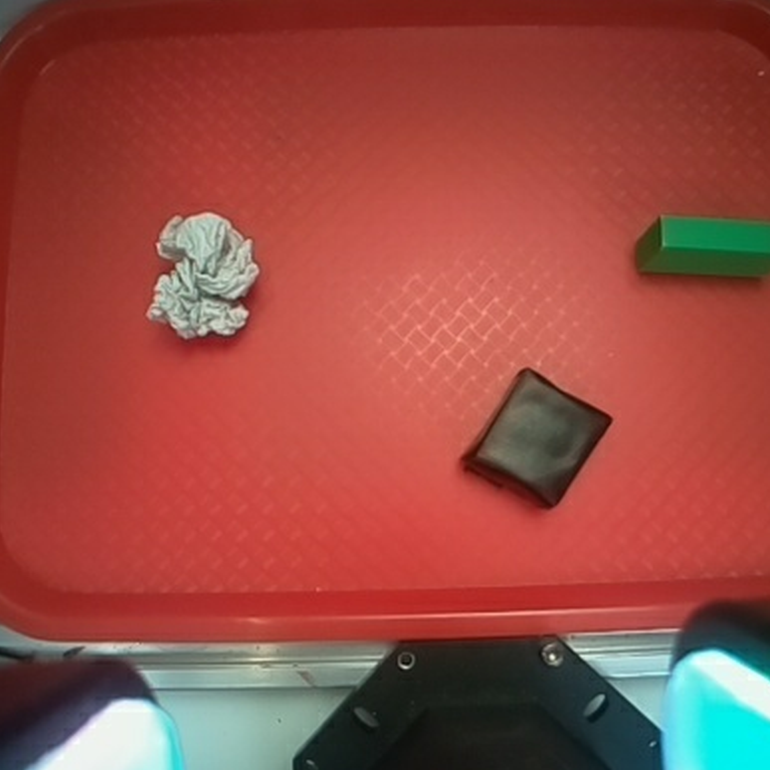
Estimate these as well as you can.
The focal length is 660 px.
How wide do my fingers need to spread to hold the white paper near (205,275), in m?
around 0.035 m
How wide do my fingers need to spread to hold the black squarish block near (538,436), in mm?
around 43 mm
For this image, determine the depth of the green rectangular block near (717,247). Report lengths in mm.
around 285 mm
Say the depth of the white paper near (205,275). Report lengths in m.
around 0.270 m
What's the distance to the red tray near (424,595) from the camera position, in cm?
around 28.1 cm
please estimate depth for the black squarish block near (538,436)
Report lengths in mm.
around 274 mm
